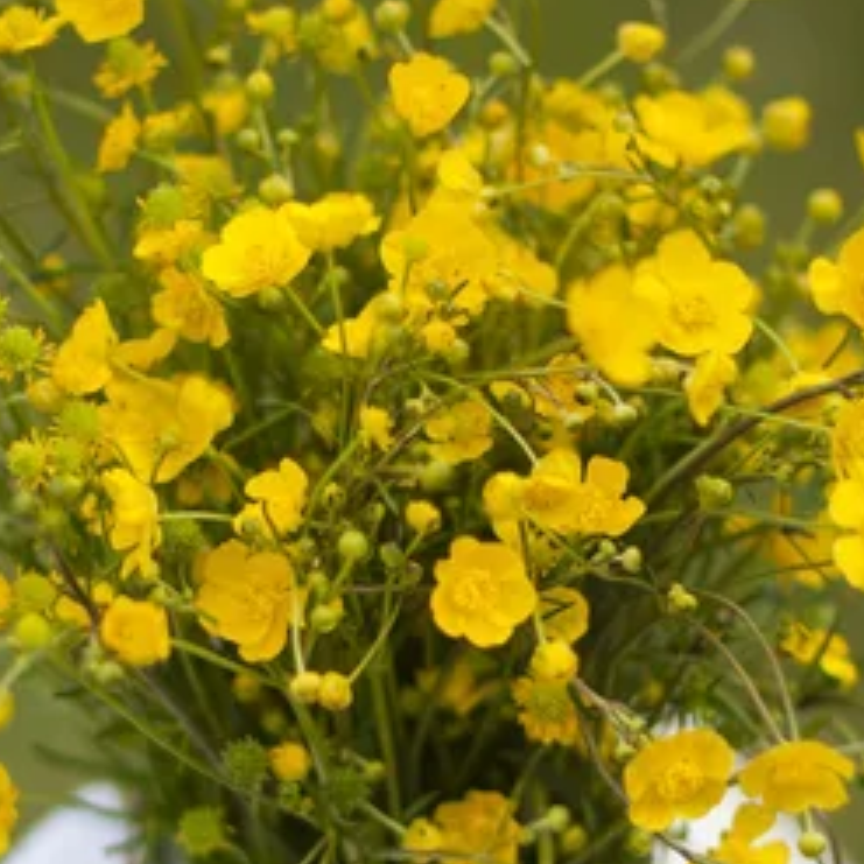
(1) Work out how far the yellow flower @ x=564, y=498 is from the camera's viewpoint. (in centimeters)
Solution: 54.3 cm
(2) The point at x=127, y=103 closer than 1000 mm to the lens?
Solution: Yes
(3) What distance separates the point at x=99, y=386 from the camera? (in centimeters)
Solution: 55.7 cm
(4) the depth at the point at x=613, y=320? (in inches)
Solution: 21.3 in
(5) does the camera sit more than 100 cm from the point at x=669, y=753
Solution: No
